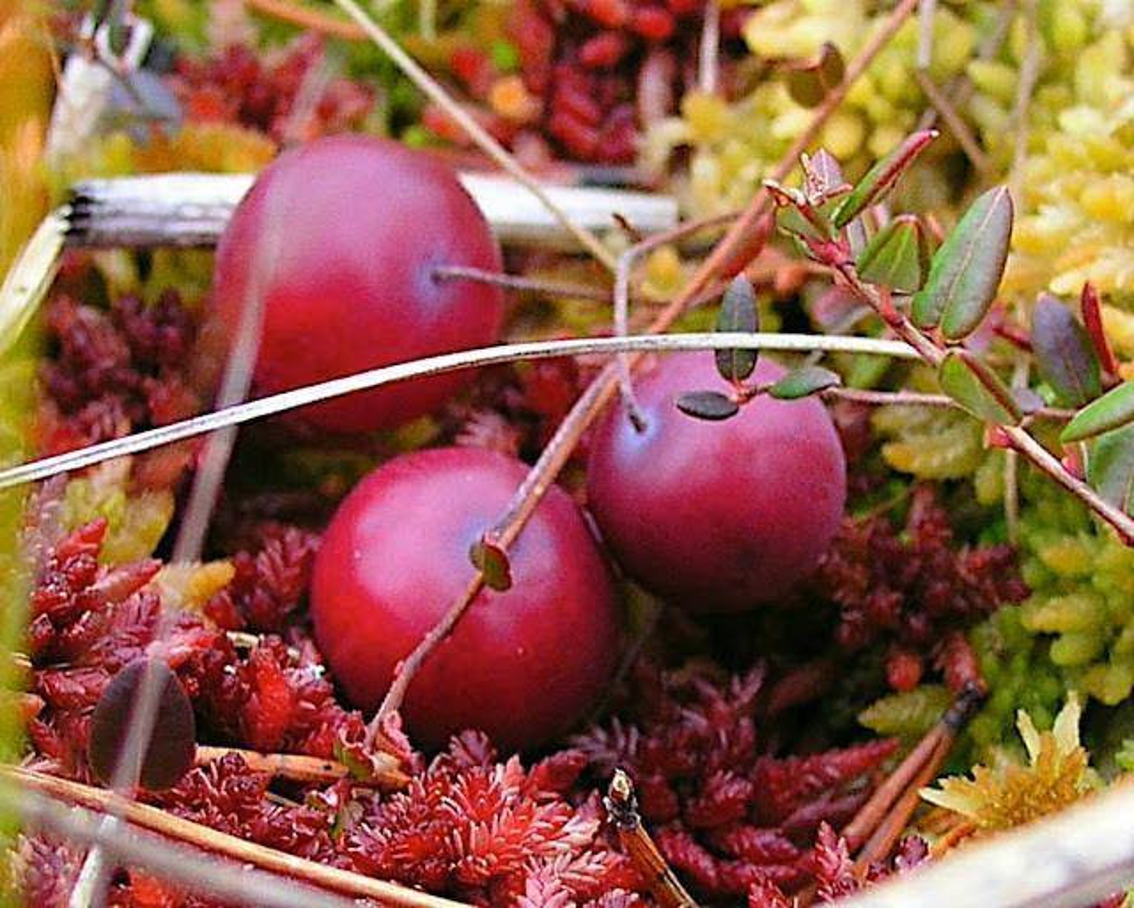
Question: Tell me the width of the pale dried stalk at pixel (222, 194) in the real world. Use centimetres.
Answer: 0.3 centimetres

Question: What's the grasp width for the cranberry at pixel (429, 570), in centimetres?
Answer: 1.2 centimetres

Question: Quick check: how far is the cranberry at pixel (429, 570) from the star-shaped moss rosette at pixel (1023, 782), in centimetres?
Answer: 2.5 centimetres

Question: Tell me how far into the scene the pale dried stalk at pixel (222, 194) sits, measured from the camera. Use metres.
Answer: 0.111 metres

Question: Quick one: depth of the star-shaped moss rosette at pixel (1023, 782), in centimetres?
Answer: 8.4 centimetres

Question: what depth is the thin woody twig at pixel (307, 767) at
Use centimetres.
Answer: 8.6 centimetres

